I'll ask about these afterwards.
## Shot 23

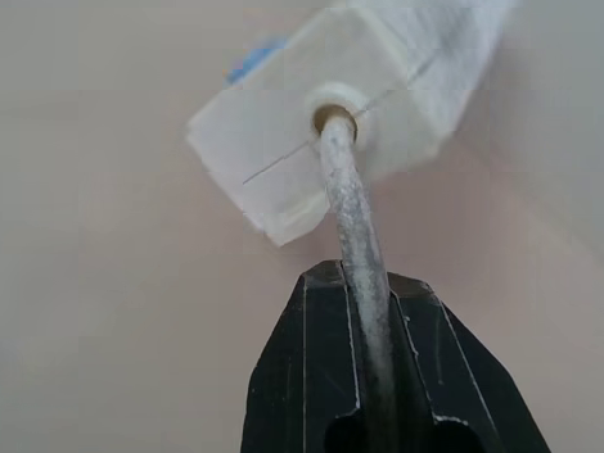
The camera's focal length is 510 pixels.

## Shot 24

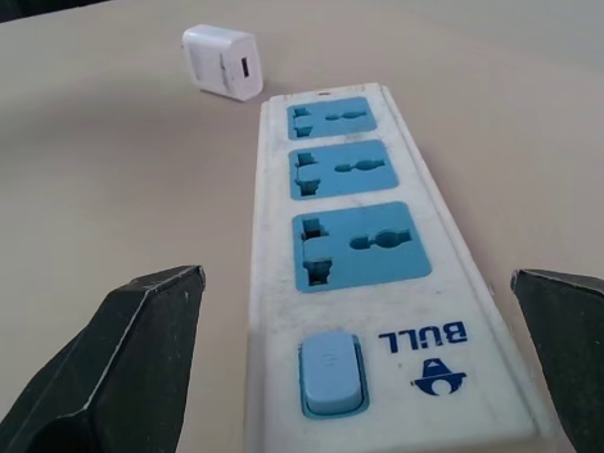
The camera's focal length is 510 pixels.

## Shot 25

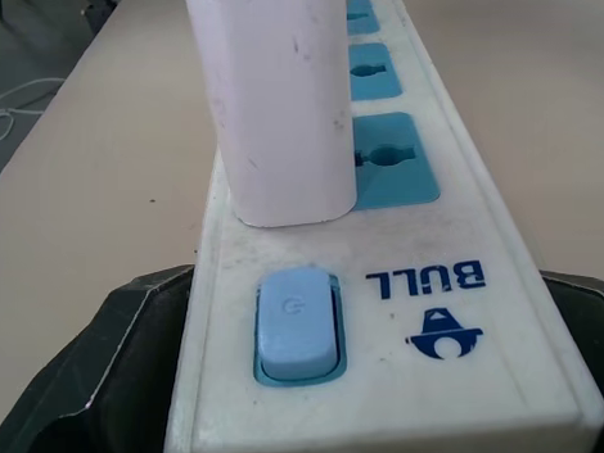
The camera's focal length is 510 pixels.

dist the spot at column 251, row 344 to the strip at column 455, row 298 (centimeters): 3
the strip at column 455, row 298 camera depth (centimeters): 7
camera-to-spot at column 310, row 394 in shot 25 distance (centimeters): 6
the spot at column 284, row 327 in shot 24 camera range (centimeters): 11
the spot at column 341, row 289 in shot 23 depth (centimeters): 8
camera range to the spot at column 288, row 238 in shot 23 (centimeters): 14
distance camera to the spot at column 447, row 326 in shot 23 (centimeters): 7
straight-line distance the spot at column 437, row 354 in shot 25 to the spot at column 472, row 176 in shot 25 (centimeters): 4
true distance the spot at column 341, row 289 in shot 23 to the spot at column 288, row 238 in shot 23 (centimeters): 6
